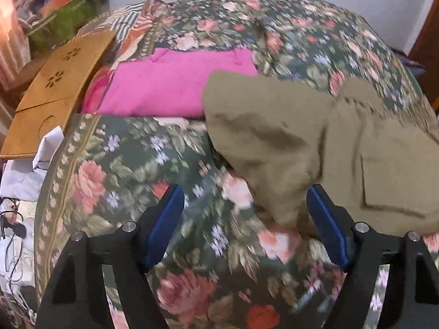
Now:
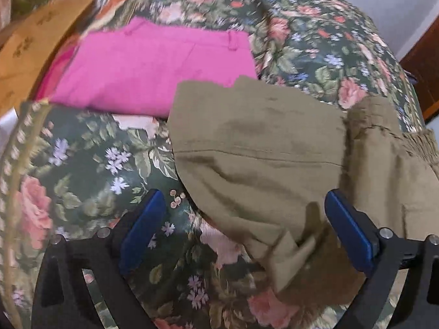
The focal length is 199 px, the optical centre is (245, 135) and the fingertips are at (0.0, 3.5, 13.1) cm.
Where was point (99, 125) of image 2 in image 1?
[143, 123]
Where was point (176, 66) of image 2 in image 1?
[196, 79]
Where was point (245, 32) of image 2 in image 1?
[248, 49]
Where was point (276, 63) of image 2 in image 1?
[274, 69]
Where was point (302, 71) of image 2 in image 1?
[295, 72]
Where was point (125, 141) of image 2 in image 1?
[164, 132]
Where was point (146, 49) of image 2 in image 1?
[171, 70]
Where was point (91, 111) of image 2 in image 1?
[134, 116]
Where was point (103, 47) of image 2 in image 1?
[135, 72]
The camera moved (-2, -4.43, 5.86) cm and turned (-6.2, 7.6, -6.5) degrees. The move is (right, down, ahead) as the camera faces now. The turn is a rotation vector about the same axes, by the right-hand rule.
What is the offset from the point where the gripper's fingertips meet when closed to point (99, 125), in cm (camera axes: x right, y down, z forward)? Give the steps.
Same point in image 1: (143, 123)
Lens distortion: significant, but it mostly cancels in the depth
Without the rotation = (143, 123) rotated by (6.2, -7.6, 6.5) degrees = (109, 85)
Shift in y = 85 - 125 = -40 px
Pixels from centre = 85 - 135 = -50 px
Depth = (focal length * move down - pixels from centre * move ahead) / shift = (199 * (-4.43) - (-50) * 5.86) / (-40) = (-881.57 - (-293)) / (-40) = -588.57 / (-40) = 14.7 cm
Right of the camera ≈ -13.5 cm
Down from the camera ≈ -0.9 cm
From the fingertips = (right, down, depth) - fingertips = (-13.5, -0.9, 14.7) - (0.0, 3.5, 13.1) = (-13.5, -4.4, 1.6) cm
Is that point where the fingertips would close? no
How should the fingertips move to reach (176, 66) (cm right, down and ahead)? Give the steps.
Same point in image 1: (196, 79)
Lens distortion: too large to triangulate
Depth by eye ≈ 20.5 cm
Right of the camera ≈ -7.7 cm
Down from the camera ≈ -7.8 cm
From the fingertips = (right, down, depth) - fingertips = (-7.7, -7.8, 20.5) - (0.0, 3.5, 13.1) = (-7.7, -11.3, 7.4) cm
Is that point where the fingertips would close? no
